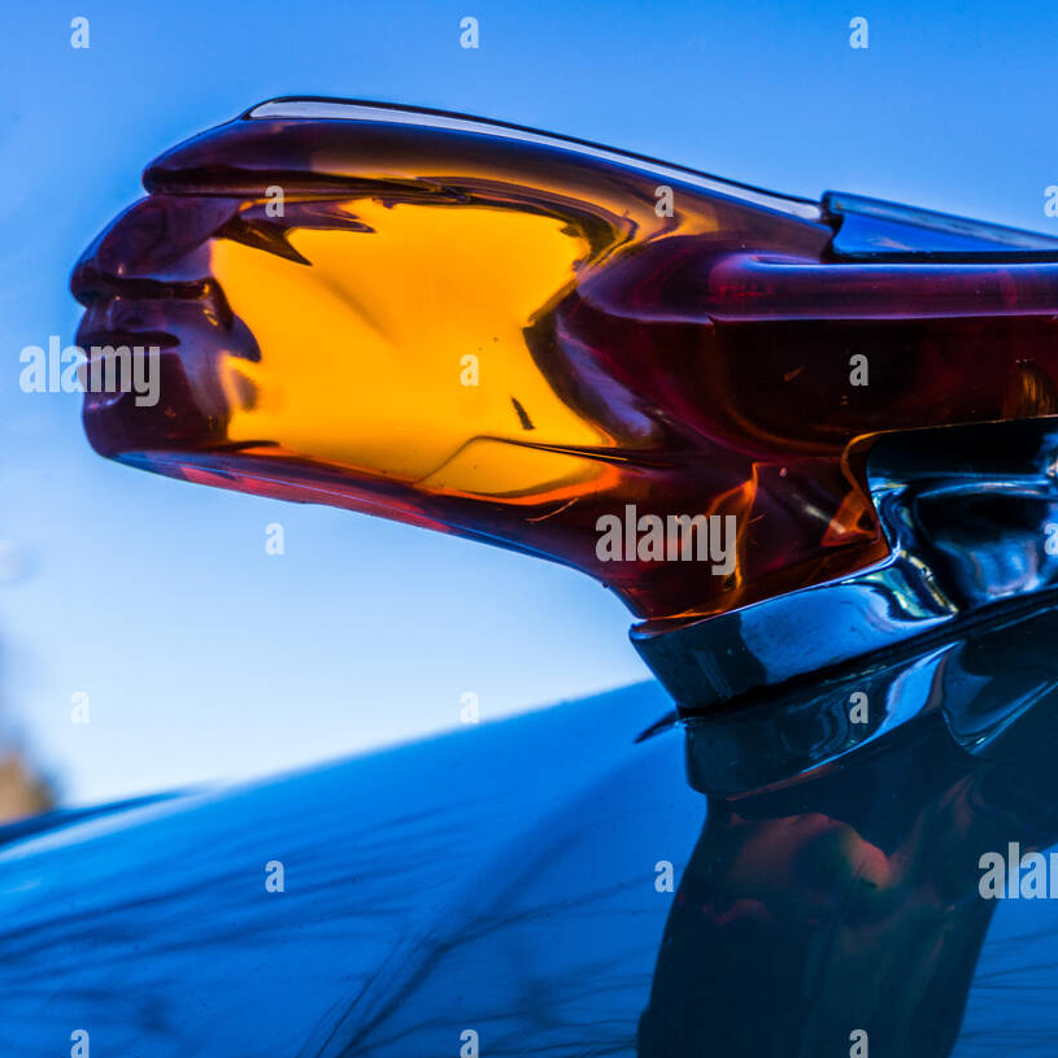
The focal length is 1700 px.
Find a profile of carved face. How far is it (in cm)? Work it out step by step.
Location: (464, 344)
Endpoints: (99, 236), (862, 492)
Apparent size = √((862 - 99)² + (492 - 236)²) = 805 px
Physical size ≈ 8.0 cm
Distance = focal length × physical size / apparent size = 1700 × 8.0 / 805 = 16.9 cm
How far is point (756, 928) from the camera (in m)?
0.140
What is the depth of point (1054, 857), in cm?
14.0
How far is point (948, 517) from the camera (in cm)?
19.0
